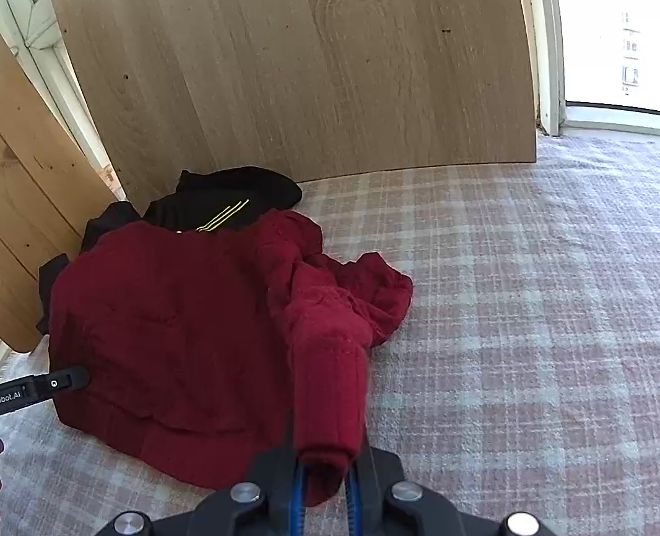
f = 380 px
Query: Please tell me whether the spot at pixel (x=126, y=170) or the spot at pixel (x=521, y=263) is farther from the camera. Tell me briefly.
Result: I'd go with the spot at pixel (x=126, y=170).
Query: Depth to the spot at pixel (x=527, y=61), please. Tell me briefly.
Result: Its depth is about 0.303 m.
Query: Of the spot at pixel (x=574, y=124) and the spot at pixel (x=603, y=458), which sits deeper in the scene? Tell me briefly.
Result: The spot at pixel (x=574, y=124) sits farther back.
Query: Which is farther out, the spot at pixel (x=115, y=115) or the spot at pixel (x=471, y=494)? Tell me briefly.
Result: The spot at pixel (x=115, y=115) lies farther out.
